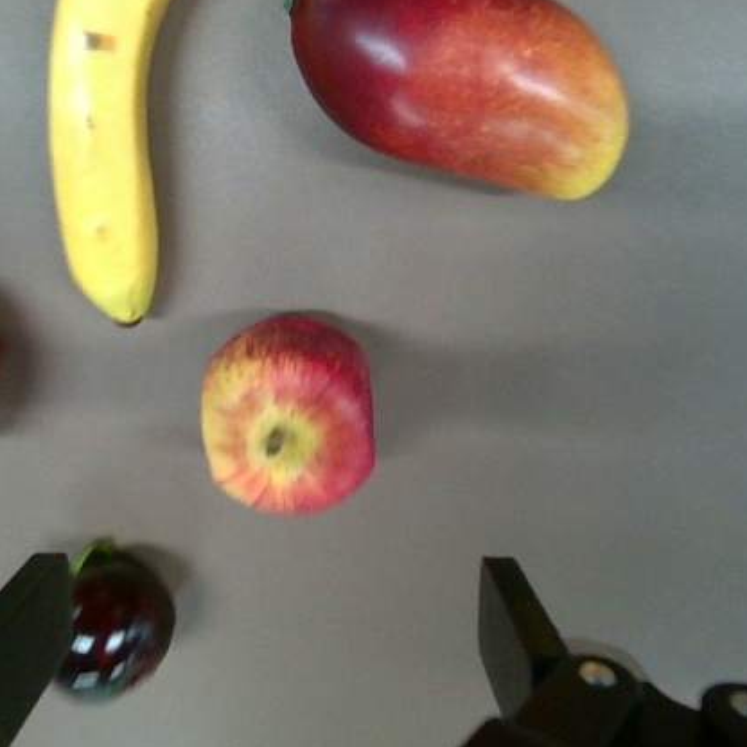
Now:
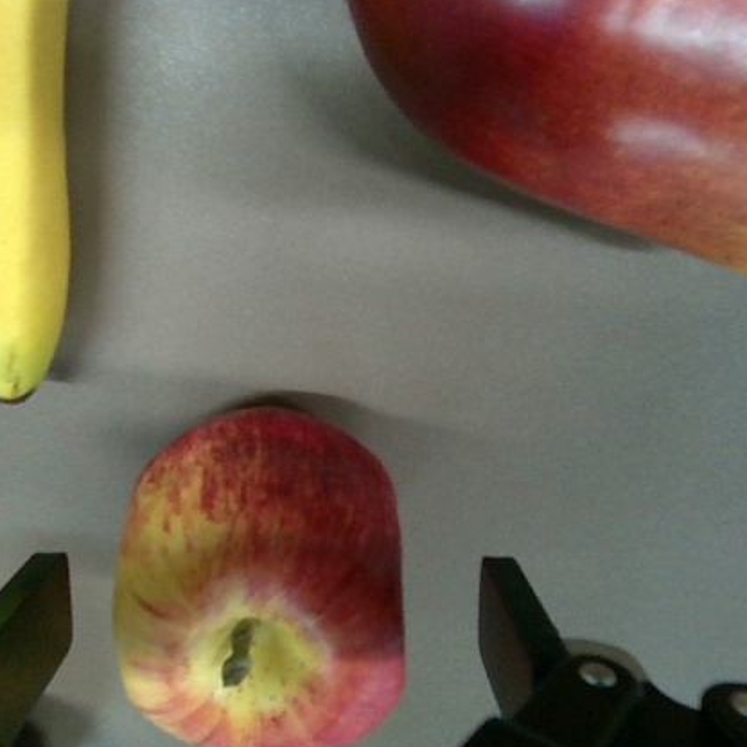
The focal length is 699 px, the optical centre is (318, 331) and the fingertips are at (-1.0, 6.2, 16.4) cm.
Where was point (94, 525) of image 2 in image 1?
[182, 413]
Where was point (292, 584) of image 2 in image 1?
[299, 390]
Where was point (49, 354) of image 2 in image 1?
[151, 292]
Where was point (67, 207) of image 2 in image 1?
[155, 205]
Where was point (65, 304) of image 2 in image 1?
[157, 264]
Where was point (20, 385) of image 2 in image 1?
[136, 311]
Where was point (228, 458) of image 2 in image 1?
[260, 335]
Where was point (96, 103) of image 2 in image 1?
[166, 143]
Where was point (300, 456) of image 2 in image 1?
[302, 331]
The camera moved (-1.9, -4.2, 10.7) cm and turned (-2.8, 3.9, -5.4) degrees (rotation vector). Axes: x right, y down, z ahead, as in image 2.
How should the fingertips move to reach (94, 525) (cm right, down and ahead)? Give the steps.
Same point in image 1: (182, 413)
Lens distortion: small
Without the rotation = (182, 413) rotated by (2.8, -3.9, 5.4) degrees = (127, 364)
Disparity in y = 364 - 525 = -161 px
Pixels from centre = 364 - 331 = 33 px
Depth = (focal length × move down - pixels from centre × move ahead) / disparity = (699 × (-4.2) - 33 × 10.7) / (-161) = (-2935.8 - 353.1) / (-161) = -3288.9 / (-161) = 20.4 cm
Right of the camera = (x - centre x) × depth / focal length = (94 - 318) × 20.4 / 699 = -6.5 cm
Down from the camera = (y - centre y) × depth / focal length = (525 - 331) × 20.4 / 699 = 5.7 cm
Offset = (right, down, depth) - fingertips = (-6.5, 5.7, 20.4) - (-1.0, 6.2, 16.4) = (-5.5, -0.5, 4.0) cm
Between the fingers? no
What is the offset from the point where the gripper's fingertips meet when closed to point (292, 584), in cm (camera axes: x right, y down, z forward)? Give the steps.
Same point in image 1: (299, 390)
Lens distortion: small
Without the rotation = (299, 390) rotated by (2.8, -3.9, 5.4) degrees = (248, 352)
Disparity in y = 352 - 584 = -232 px
Pixels from centre = 352 - 331 = 21 px
Depth = (focal length × move down - pixels from centre × move ahead) / disparity = (699 × (-4.2) - 21 × 10.7) / (-232) = (-2935.8 - 224.7) / (-232) = -3160.5 / (-232) = 13.6 cm
Right of the camera = (x - centre x) × depth / focal length = (292 - 318) × 13.6 / 699 = -0.5 cm
Down from the camera = (y - centre y) × depth / focal length = (584 - 331) × 13.6 / 699 = 4.9 cm
Offset = (right, down, depth) - fingertips = (-0.5, 4.9, 13.6) - (-1.0, 6.2, 16.4) = (0.5, -1.3, -2.8) cm
Between the fingers? maybe
